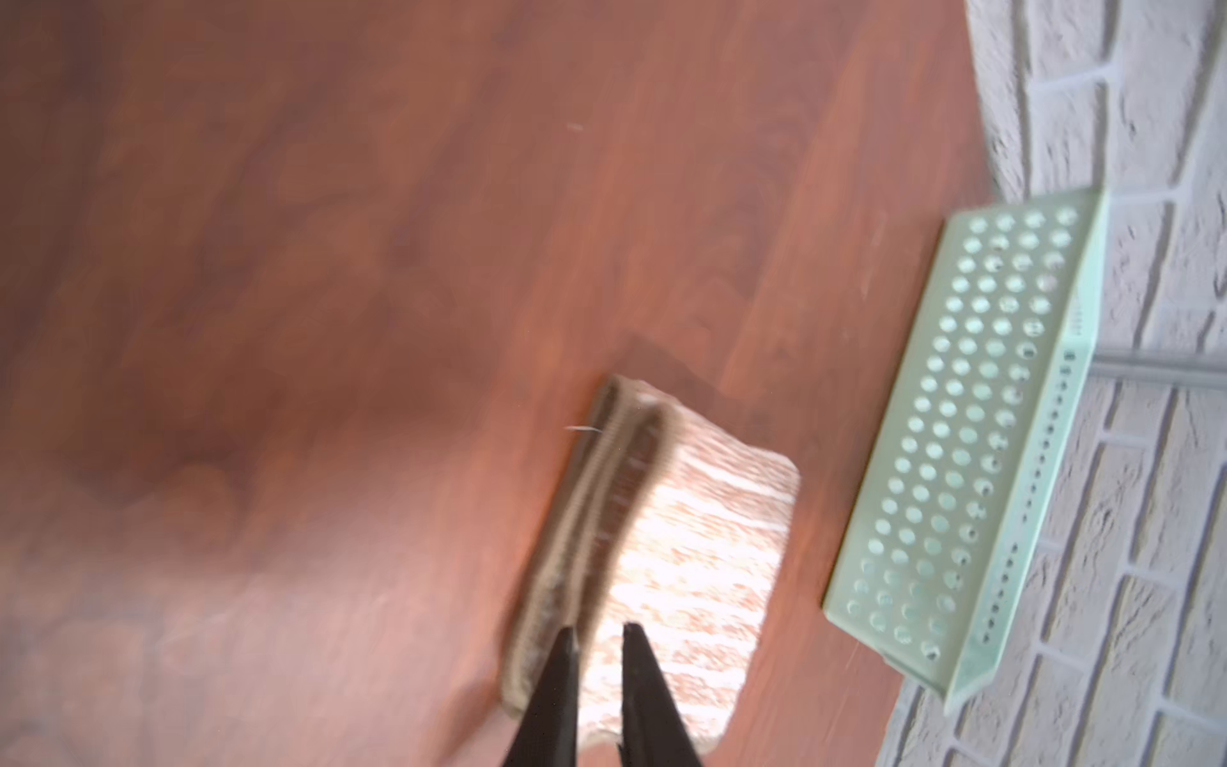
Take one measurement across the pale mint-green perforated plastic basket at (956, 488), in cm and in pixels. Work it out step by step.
True size ≈ 30.7 cm
Edge pixels: (899, 670), (1051, 195)
Size in the image = sqrt((1051 - 899)^2 + (670 - 195)^2) = 499 px
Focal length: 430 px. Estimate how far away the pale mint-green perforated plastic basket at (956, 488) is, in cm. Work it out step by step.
Distance from the camera = focal length * true size / size in the image = 430 * 30.7 / 499 = 26.5 cm
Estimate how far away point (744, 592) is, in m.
0.185
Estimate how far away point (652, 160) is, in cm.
15.2
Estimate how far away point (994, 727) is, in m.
0.530
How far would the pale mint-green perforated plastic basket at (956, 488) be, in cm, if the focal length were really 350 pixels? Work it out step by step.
Distance from the camera = focal length * true size / size in the image = 350 * 30.7 / 499 = 21.5 cm
